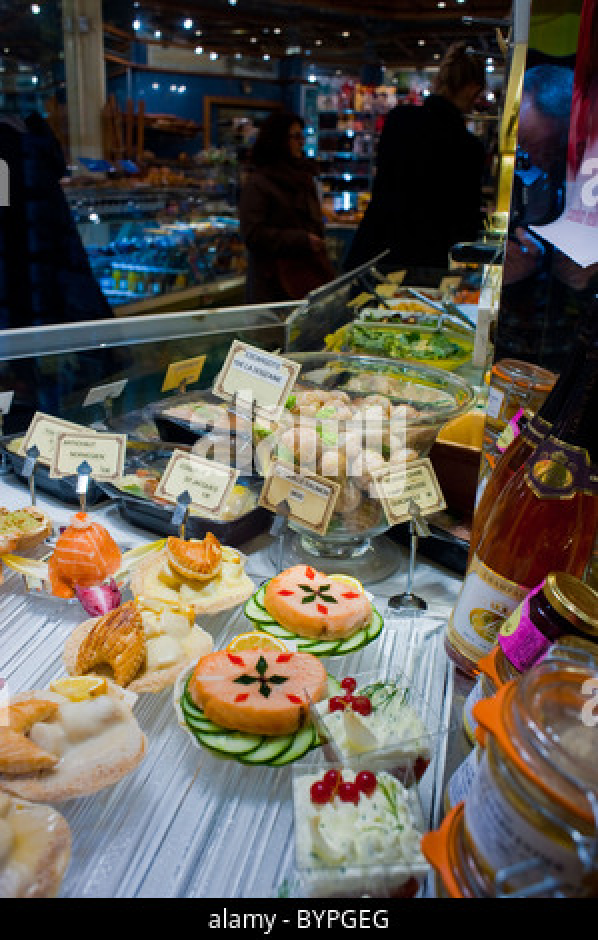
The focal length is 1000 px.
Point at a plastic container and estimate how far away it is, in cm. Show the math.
Location: (357, 833)
Endpoints: (297, 765), (411, 897)
Apparent span = sqrt((411 - 297)^2 + (897 - 765)^2) = 174 px
Real span: about 10.5 cm
Distance = focal length * real span / apparent span = 1000 * 10.5 / 174 = 60.3 cm
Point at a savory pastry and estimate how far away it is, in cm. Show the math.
Location: (139, 645)
Endpoints: (65, 655), (209, 635)
Apparent span = sqrt((209 - 65)^2 + (655 - 635)^2) = 145 px
Real span: about 11.3 cm
Distance = focal length * real span / apparent span = 1000 * 11.3 / 145 = 77.9 cm
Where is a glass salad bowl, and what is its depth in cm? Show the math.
Location: (357, 447)
Endpoints: (317, 567), (387, 359)
Apparent span = sqrt((387 - 317)^2 + (567 - 359)^2) = 219 px
Real span: about 21.2 cm
Distance = focal length * real span / apparent span = 1000 * 21.2 / 219 = 96.8 cm
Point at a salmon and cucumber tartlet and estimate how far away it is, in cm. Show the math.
Location: (255, 703)
Endpoints: (177, 705), (337, 689)
Apparent span = sqrt((337 - 177)^2 + (705 - 689)^2) = 161 px
Real span: about 11.4 cm
Distance = focal length * real span / apparent span = 1000 * 11.4 / 161 = 70.8 cm
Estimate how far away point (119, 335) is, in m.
1.212
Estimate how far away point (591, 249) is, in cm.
80.4
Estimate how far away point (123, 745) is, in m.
0.692
